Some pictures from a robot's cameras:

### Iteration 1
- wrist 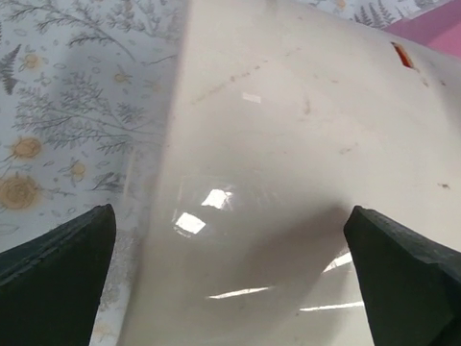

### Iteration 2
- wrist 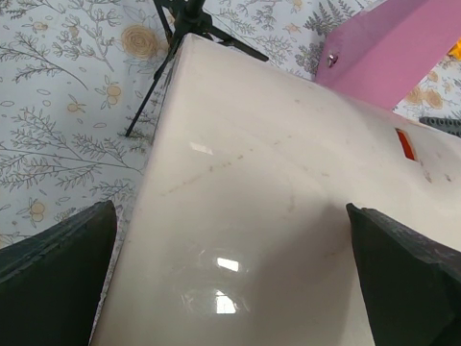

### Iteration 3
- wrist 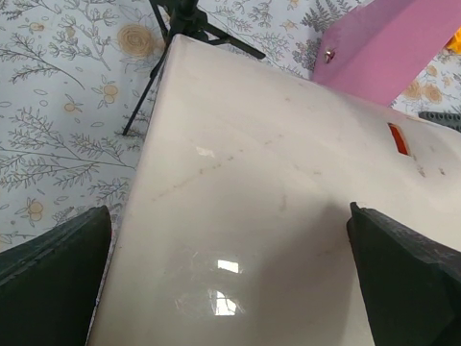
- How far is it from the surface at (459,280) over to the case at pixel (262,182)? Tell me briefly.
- Looks like 6.9 cm.
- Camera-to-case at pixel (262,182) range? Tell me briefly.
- Close to 13.8 cm.
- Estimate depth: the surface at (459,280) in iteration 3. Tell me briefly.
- Looks like 8.1 cm.
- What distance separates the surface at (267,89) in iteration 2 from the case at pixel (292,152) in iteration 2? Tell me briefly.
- Close to 2.9 cm.
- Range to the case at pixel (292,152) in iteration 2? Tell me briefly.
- Approximately 15.0 cm.
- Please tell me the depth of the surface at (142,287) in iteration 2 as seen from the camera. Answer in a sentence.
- The surface at (142,287) in iteration 2 sits about 12.0 cm away.
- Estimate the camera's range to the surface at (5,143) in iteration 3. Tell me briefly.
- Close to 35.6 cm.
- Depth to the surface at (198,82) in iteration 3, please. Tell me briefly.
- Estimated at 14.8 cm.
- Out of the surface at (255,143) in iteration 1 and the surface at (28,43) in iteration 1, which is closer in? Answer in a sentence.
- That would be the surface at (255,143) in iteration 1.
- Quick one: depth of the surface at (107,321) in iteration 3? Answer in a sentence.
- Its depth is about 11.4 cm.
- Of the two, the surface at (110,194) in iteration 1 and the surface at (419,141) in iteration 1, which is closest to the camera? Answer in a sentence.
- The surface at (419,141) in iteration 1 is closer to the camera.
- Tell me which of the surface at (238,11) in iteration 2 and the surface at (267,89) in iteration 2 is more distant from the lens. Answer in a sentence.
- The surface at (238,11) in iteration 2 is further.
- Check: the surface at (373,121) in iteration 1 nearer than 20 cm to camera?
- yep
